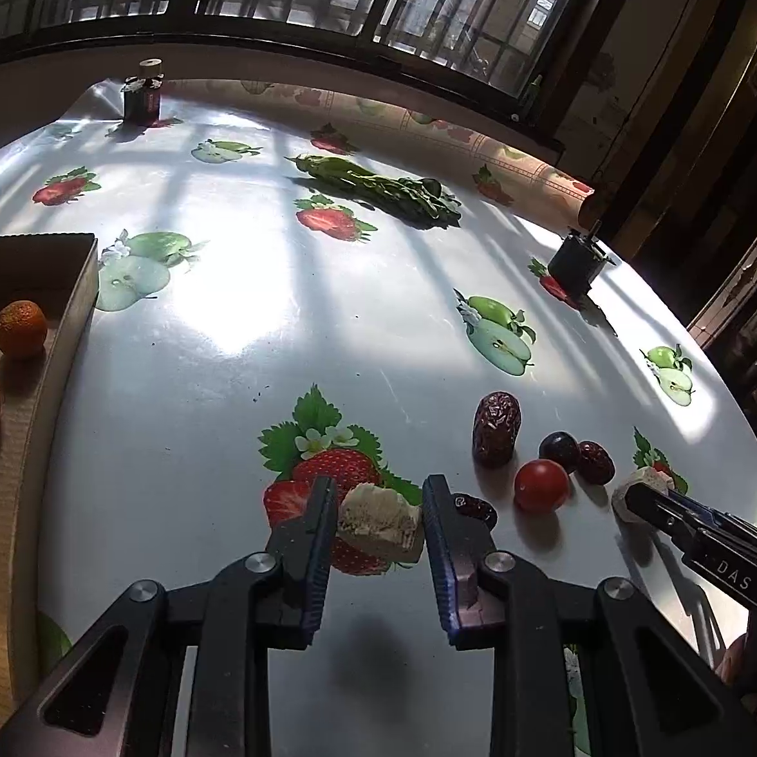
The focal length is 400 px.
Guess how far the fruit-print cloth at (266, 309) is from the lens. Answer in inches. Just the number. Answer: 8.9
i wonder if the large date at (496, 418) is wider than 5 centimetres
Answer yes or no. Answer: No.
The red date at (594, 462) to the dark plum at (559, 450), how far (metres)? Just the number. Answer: 0.031
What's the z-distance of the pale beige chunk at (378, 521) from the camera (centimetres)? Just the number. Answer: 10.8
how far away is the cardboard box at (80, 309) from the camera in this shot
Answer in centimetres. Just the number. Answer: 15.4
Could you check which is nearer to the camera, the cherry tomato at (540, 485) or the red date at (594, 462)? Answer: cherry tomato
